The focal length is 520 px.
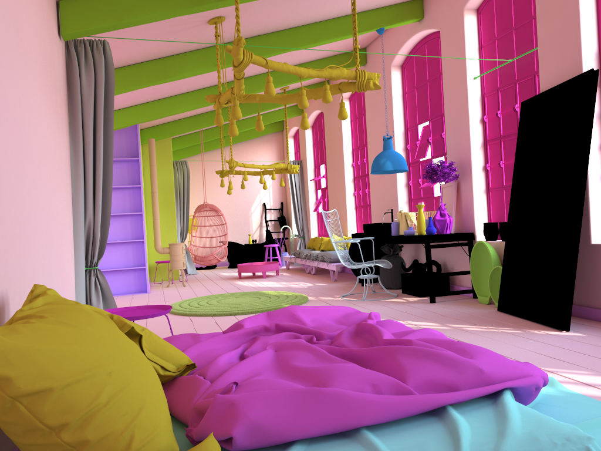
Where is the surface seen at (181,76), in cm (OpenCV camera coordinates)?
(-147, -192, 643)

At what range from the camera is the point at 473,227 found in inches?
256

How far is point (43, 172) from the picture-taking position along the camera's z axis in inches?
128

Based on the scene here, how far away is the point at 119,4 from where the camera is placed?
4.30 meters

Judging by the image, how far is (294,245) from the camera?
48.3 ft

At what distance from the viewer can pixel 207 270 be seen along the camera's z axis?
1360 centimetres

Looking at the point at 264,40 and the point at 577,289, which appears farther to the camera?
the point at 264,40

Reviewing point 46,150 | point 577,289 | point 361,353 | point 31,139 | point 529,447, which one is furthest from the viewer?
point 577,289

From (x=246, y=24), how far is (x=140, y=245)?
4626 mm

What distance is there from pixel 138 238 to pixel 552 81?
6906mm

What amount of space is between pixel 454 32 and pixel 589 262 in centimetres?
345

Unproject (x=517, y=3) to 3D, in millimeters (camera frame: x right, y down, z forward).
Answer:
(2431, -2544, 5820)

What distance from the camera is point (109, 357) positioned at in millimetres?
1691

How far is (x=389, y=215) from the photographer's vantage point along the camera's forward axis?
28.8ft

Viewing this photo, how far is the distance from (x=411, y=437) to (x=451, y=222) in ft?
16.2

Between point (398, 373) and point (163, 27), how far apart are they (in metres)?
4.61

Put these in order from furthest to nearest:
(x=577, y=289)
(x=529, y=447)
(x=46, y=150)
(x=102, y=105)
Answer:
(x=577, y=289)
(x=102, y=105)
(x=46, y=150)
(x=529, y=447)

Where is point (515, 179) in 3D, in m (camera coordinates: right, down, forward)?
(2.25, -0.55, 5.46)

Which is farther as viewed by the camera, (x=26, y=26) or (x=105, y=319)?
(x=26, y=26)

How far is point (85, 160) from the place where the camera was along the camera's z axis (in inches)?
176

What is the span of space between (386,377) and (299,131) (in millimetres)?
11946

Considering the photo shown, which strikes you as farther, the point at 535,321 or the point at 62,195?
the point at 535,321

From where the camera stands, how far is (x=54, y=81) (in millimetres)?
3872
